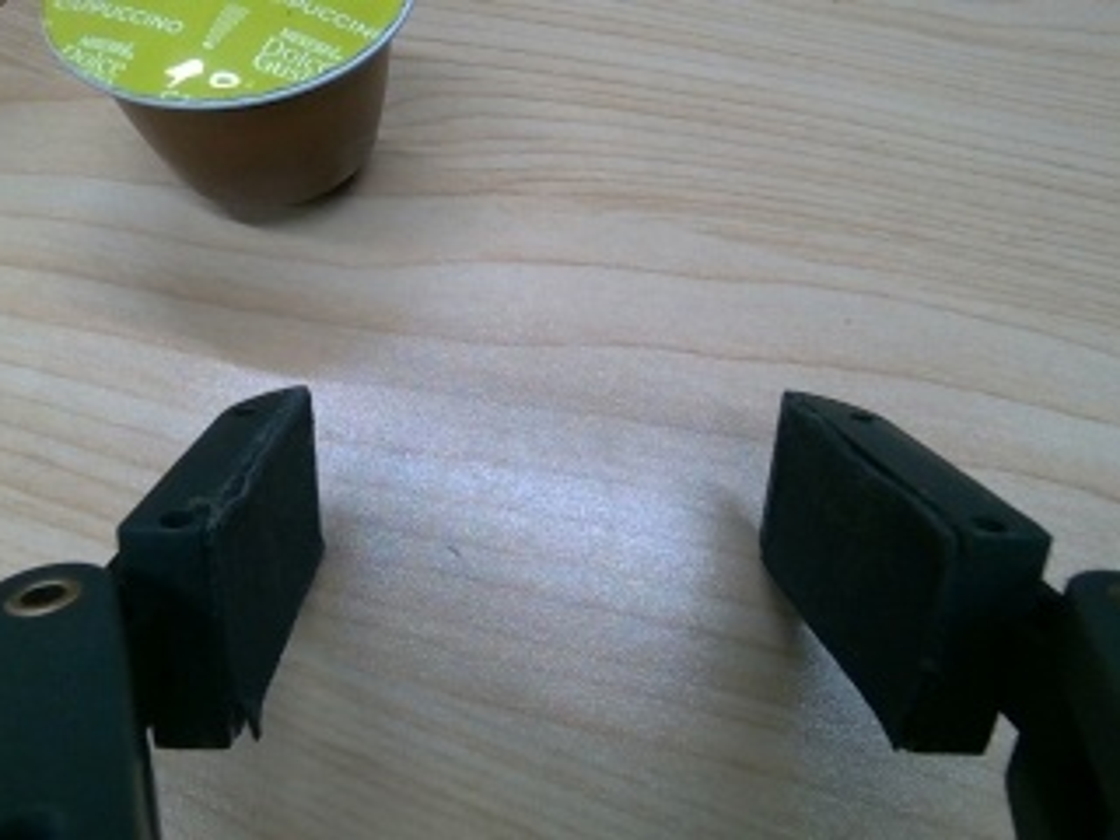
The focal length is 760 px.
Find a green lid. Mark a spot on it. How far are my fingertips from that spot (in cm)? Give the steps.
Where the fingertips would meet: pixel (541, 463), depth ≈ 11.2 cm
Green lid: pixel (187, 54), depth ≈ 10.0 cm
Forward = object depth - fingertip depth = 10.0 - 11.2 = -1.2 cm
Right of the fingertips ≈ -4.8 cm
Down from the fingertips ≈ -5.5 cm
Straight-line distance = √(forward² + right² + down²) = √((-1.2)² + (-4.8)² + (-5.5)²) = 7.4 cm
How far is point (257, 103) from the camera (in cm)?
9.8
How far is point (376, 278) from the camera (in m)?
0.128
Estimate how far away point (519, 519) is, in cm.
10.8
